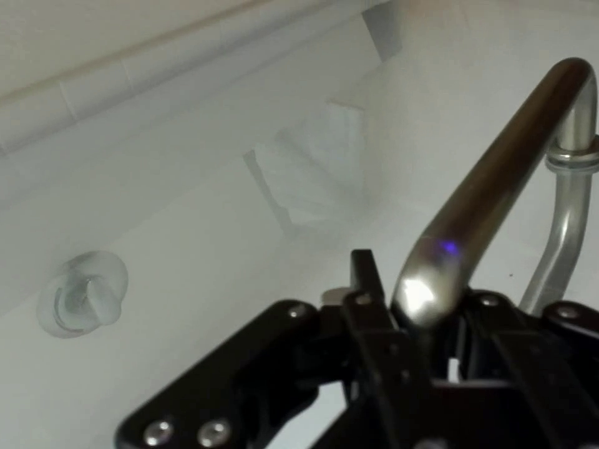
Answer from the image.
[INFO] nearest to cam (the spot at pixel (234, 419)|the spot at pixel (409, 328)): The spot at pixel (234, 419)
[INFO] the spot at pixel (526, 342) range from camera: 100 millimeters
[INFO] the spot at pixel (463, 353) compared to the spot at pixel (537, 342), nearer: The spot at pixel (537, 342)
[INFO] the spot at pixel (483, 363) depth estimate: 123 millimeters
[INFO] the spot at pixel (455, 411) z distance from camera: 88 millimeters
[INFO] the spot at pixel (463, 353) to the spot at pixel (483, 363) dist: 17 millimeters
